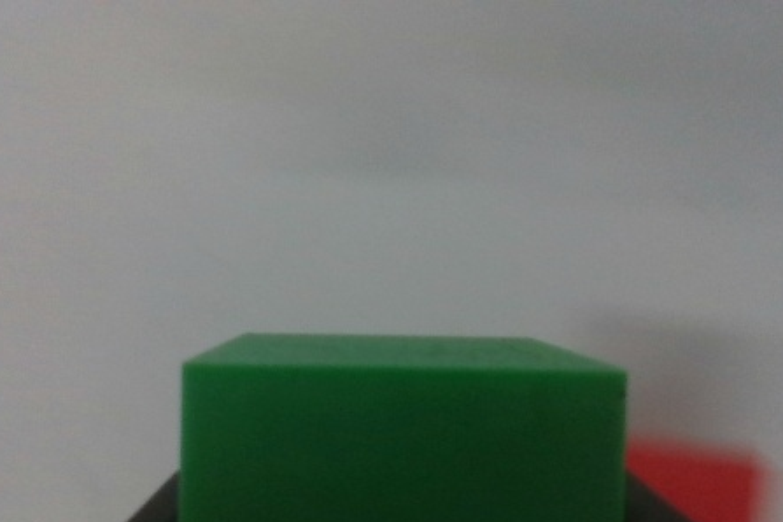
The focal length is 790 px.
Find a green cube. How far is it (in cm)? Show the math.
Location: (403, 482)
Opposite edges: (181, 482), (624, 482)
Span in pixels = 624 - 181 = 443 px
Physical span ≈ 5.4 cm
Depth = focal length · physical span / span in pixels = 790 · 5.4 / 443 = 9.6 cm
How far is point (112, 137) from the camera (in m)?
0.268
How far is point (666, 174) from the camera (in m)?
0.281
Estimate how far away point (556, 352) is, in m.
0.208
